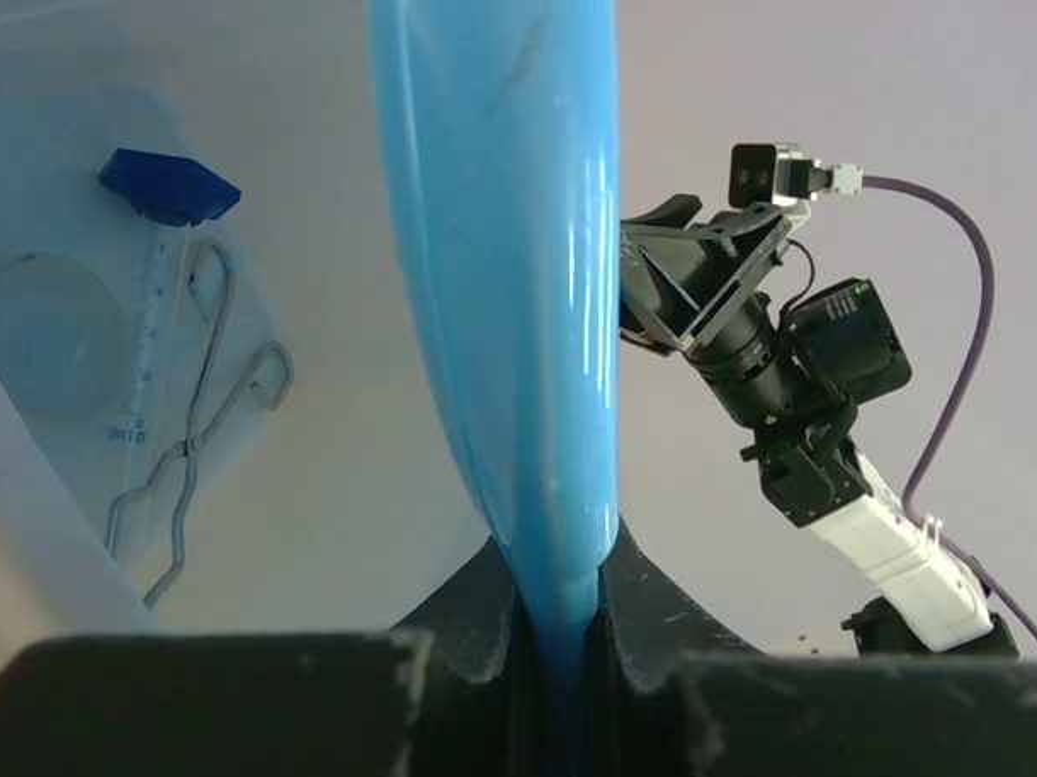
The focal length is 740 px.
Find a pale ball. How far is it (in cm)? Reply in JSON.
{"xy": [45, 332], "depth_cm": 29.2}
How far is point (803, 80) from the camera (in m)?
0.815
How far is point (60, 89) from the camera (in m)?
0.313
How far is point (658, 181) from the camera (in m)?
0.882
